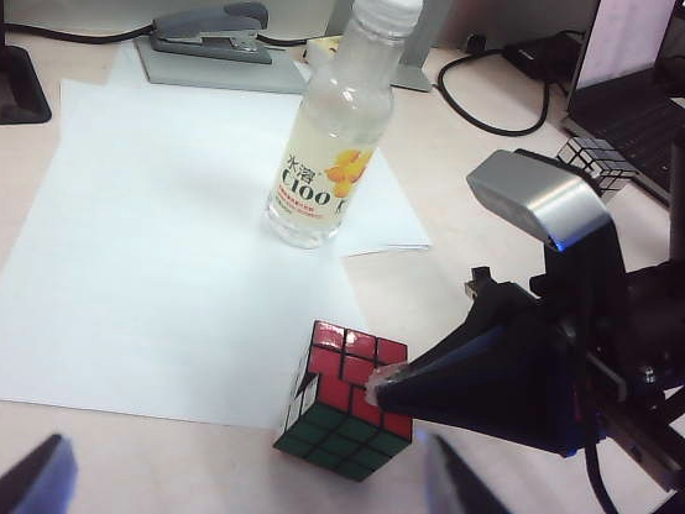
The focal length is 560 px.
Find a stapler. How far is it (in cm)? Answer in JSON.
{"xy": [219, 32], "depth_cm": 60.7}
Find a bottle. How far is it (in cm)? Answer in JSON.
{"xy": [345, 109], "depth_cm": 37.3}
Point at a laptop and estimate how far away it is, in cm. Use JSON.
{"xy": [620, 105], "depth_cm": 87.2}
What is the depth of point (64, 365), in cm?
32.2
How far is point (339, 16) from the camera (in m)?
0.71
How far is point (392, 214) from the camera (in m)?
0.52
